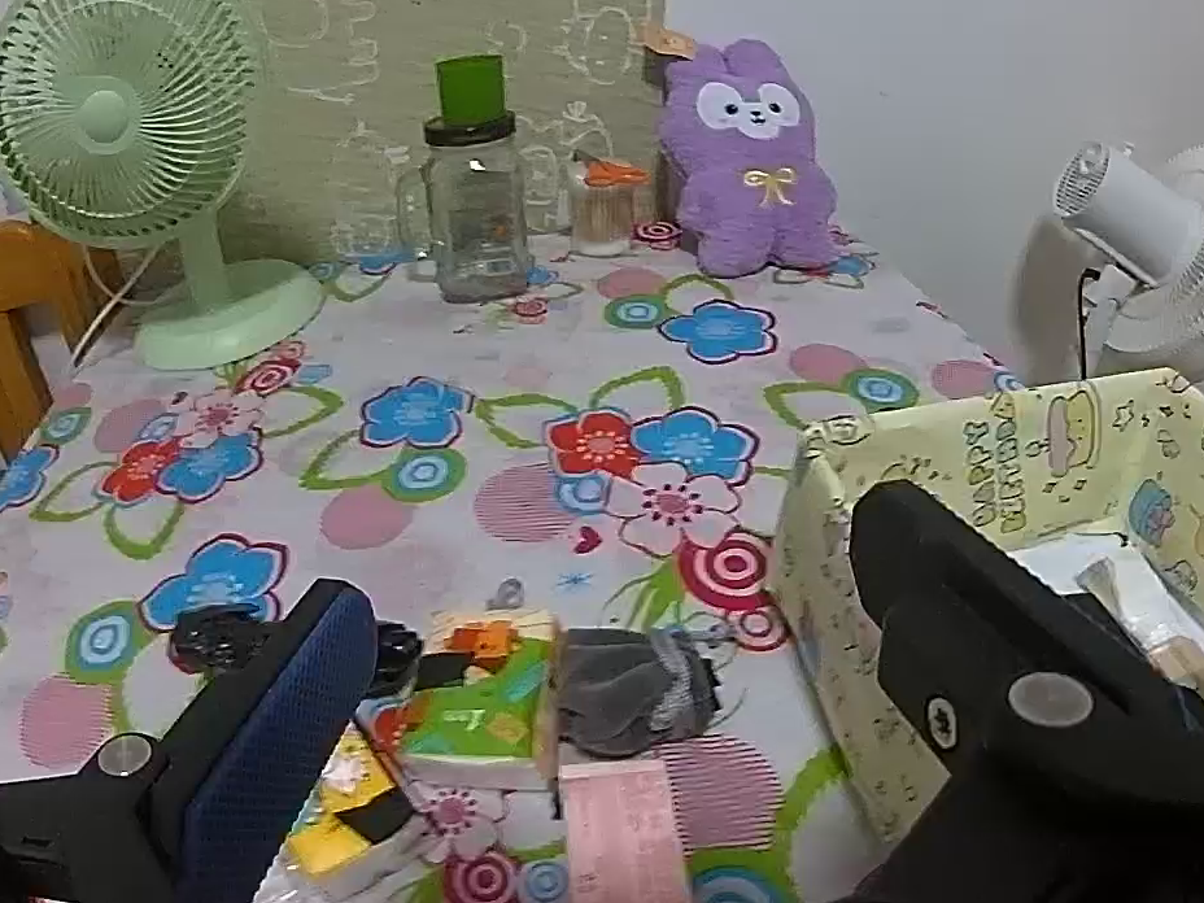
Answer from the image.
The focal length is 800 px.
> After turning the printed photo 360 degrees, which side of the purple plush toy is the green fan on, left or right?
left
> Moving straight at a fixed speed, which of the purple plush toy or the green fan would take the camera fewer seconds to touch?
the green fan
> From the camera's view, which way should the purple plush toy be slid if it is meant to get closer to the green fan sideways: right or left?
left
